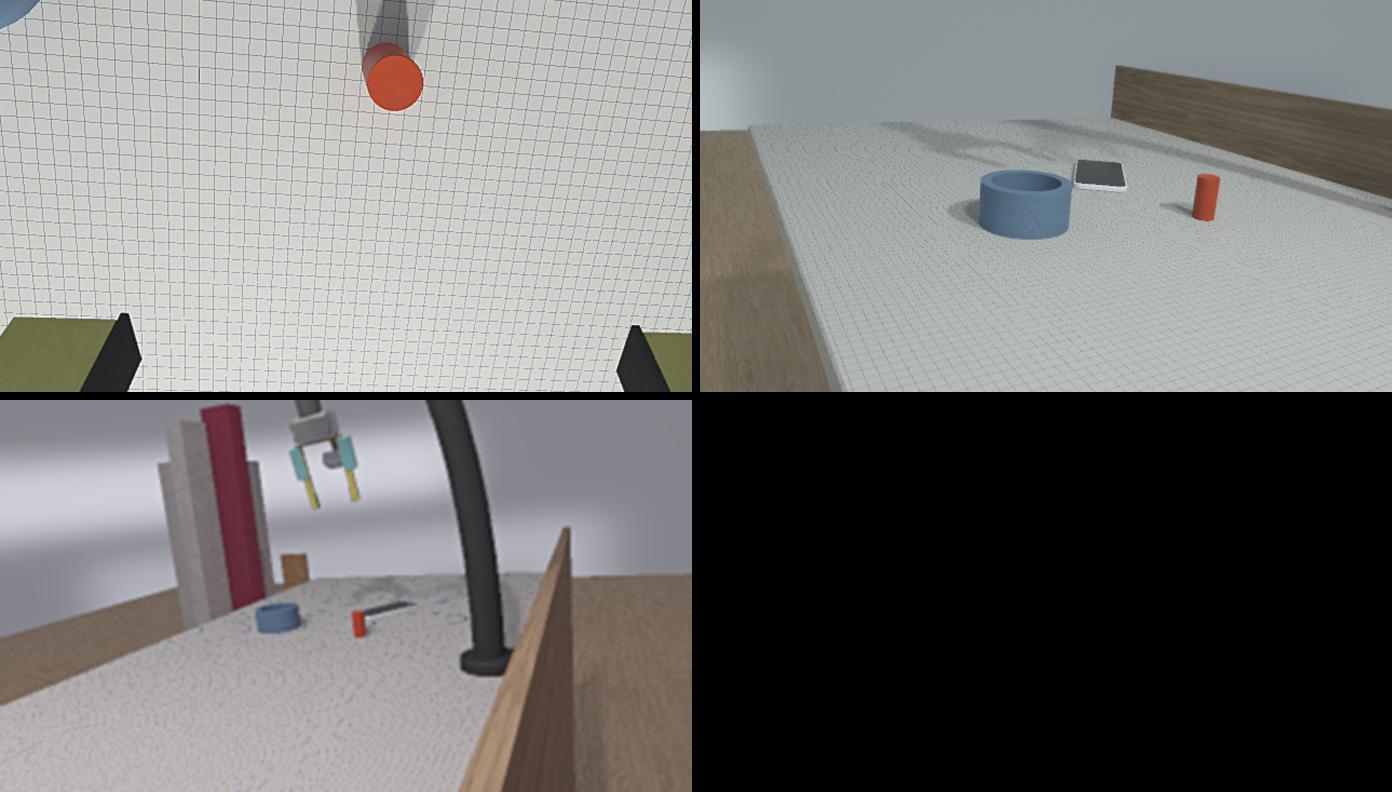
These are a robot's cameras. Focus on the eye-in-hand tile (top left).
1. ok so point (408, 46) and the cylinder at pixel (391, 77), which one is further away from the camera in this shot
Point (408, 46)
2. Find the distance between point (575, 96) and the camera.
33.7 cm
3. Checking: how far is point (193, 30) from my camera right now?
32.1 cm
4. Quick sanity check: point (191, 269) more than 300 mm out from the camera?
Yes
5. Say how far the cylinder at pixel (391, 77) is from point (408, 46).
5.4 cm
